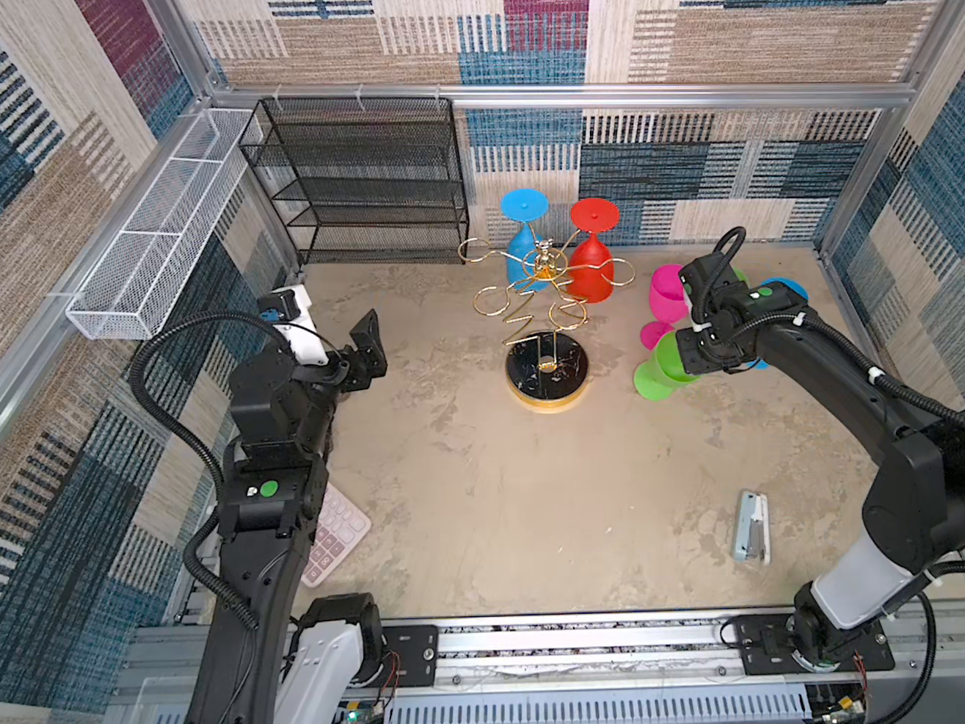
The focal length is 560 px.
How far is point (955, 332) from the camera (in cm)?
89.2
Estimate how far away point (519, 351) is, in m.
1.038
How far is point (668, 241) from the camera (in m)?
1.259
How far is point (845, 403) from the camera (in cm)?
52.7
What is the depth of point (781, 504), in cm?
87.3
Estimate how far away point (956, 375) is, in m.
0.893
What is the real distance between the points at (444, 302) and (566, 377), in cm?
31.8
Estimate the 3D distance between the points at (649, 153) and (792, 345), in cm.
62.0
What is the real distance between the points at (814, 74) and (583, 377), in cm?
66.0
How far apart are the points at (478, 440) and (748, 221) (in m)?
0.754
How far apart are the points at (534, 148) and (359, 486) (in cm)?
68.1
